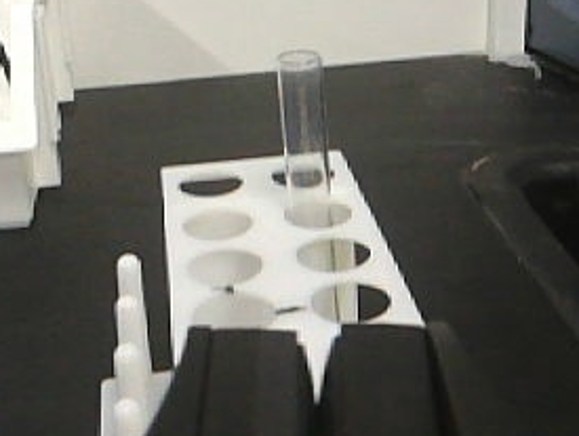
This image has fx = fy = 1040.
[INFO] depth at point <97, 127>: 27.4 in
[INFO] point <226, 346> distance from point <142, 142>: 22.4 in
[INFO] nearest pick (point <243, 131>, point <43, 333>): point <43, 333>
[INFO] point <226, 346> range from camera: 4.4 in
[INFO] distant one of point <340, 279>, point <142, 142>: point <142, 142>
